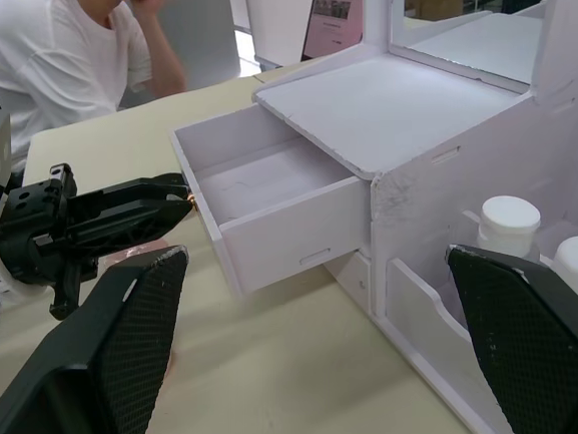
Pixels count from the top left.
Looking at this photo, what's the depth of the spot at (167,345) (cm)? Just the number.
8
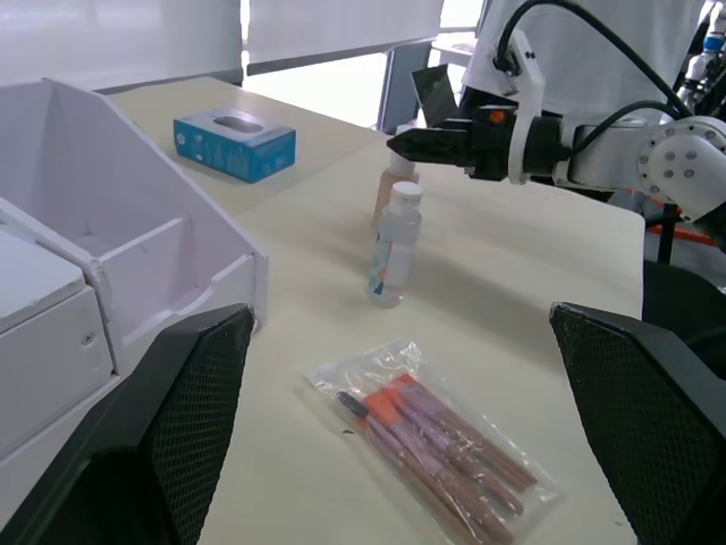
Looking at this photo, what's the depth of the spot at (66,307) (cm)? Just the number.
17
